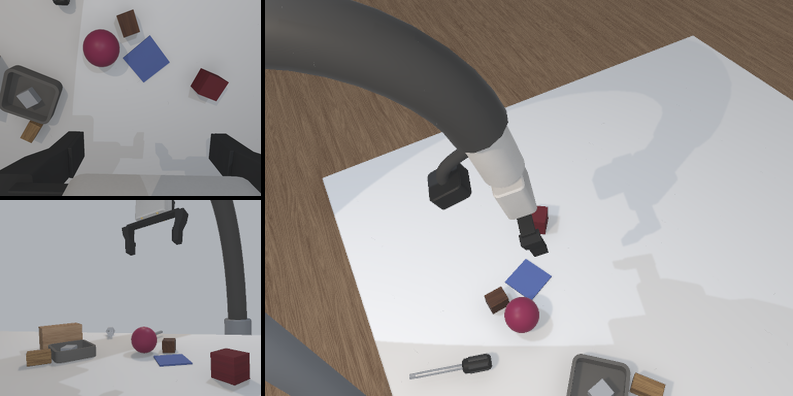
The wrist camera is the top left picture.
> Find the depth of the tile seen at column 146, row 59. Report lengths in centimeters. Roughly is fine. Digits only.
32
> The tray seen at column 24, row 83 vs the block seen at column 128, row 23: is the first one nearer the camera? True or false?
False.
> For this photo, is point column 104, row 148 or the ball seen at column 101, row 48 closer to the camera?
ball seen at column 101, row 48
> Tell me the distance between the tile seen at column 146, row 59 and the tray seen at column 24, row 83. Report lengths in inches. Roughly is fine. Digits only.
9
